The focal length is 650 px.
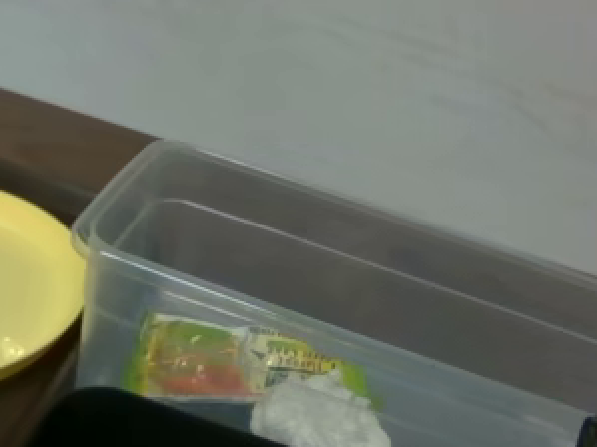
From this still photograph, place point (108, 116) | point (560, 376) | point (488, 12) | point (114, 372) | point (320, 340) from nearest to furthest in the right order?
point (320, 340) → point (114, 372) → point (560, 376) → point (488, 12) → point (108, 116)

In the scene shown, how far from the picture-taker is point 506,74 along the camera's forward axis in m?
0.572

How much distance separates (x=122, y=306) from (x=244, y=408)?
7.9cm

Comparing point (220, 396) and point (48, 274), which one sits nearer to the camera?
point (220, 396)

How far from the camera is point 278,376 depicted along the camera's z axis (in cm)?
28.9

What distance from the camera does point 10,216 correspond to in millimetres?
397

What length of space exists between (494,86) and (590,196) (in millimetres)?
138

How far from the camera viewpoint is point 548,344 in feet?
1.254

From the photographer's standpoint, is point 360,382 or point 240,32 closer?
point 360,382

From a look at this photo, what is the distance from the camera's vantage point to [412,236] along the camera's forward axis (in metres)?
0.365

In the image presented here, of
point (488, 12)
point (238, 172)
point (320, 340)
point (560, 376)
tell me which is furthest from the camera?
point (488, 12)

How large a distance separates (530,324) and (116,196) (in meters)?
0.243

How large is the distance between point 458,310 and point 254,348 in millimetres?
152

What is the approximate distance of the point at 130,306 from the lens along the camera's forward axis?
0.853 ft

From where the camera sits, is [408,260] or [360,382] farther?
[408,260]

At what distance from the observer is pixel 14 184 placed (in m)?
0.452

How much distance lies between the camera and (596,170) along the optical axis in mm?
601

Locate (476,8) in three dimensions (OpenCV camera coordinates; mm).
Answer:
(144, -176, 551)

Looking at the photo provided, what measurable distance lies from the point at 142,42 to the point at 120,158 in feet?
0.366

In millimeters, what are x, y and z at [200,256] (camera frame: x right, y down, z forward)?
(-57, 19, 371)

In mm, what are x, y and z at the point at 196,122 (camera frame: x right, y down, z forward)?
(-98, -95, 612)

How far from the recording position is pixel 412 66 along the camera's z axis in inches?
22.60

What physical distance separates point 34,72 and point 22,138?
0.103 meters
